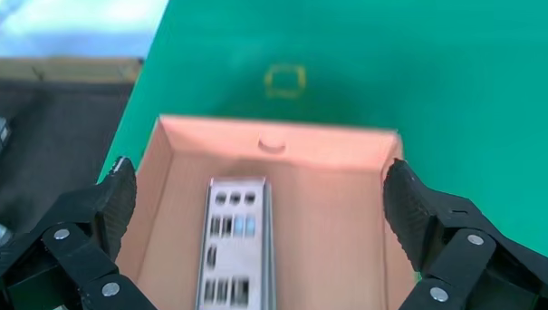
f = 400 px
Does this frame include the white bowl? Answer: nope
What's the distance to the box @ x=283, y=131 from the camera position? Use centimeters. Answer: about 28.2 centimetres
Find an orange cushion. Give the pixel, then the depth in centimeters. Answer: I can't find the orange cushion in this picture.
